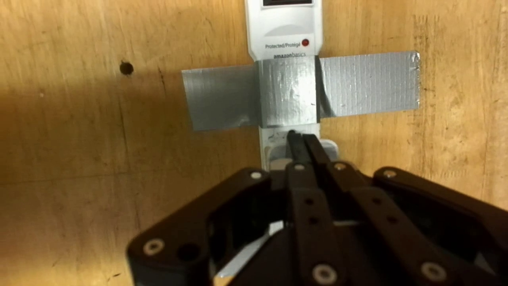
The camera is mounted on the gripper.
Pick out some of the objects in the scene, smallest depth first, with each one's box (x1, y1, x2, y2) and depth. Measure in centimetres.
1. white power strip: [245, 0, 323, 61]; 19.6 cm
2. silver duct tape: [255, 57, 319, 128]; 20.6 cm
3. silver duct tape: [182, 66, 259, 131]; 23.0 cm
4. silver duct tape: [320, 51, 420, 118]; 23.7 cm

